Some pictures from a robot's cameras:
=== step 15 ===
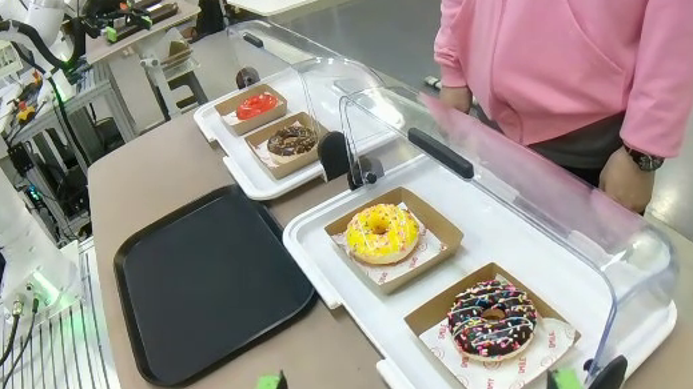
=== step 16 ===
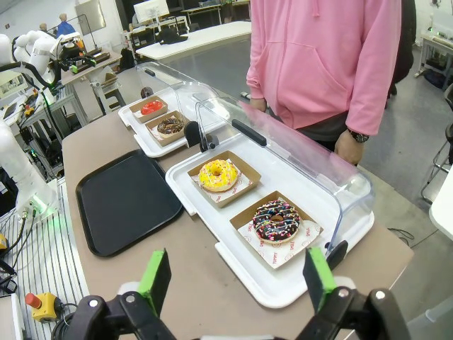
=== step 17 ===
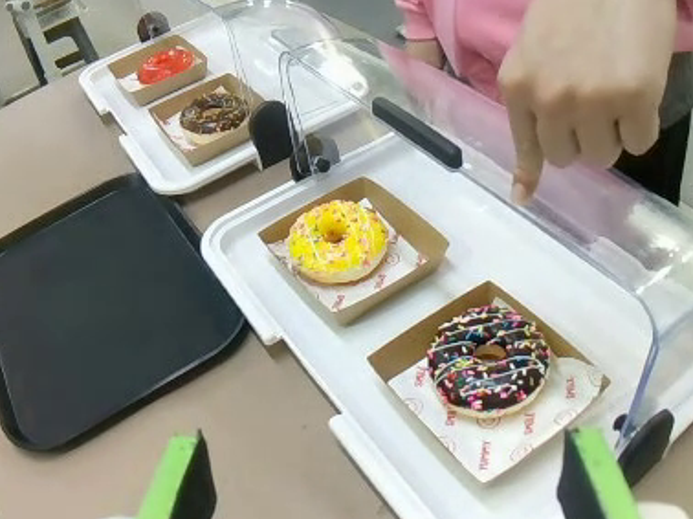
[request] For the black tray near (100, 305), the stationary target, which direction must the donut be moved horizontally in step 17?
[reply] left
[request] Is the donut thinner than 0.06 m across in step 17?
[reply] No
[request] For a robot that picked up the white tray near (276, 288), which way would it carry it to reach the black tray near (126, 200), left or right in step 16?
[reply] left
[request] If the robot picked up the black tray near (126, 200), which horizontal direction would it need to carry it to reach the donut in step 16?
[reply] right
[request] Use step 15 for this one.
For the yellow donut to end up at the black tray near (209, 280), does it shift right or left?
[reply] left
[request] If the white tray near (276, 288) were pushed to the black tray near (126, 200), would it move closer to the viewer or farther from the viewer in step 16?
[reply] farther
